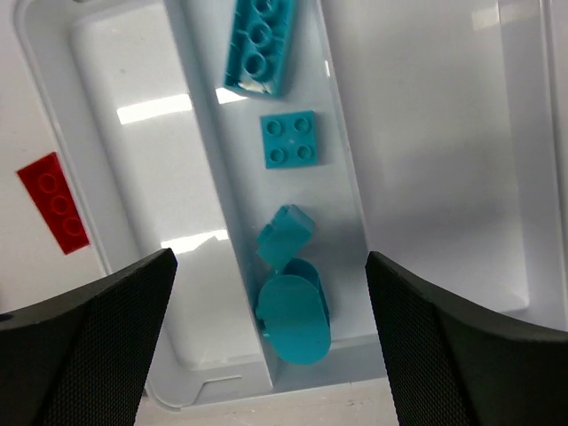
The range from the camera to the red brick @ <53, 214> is 0.234 m.
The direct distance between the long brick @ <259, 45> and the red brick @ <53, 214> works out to 0.176 m.
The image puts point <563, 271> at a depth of 0.205 m.
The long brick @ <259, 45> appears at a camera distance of 0.191 m.
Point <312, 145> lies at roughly 0.206 m from the camera.
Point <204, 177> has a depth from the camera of 0.236 m.
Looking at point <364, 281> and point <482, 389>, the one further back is point <364, 281>.
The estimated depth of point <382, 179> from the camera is 0.225 m.
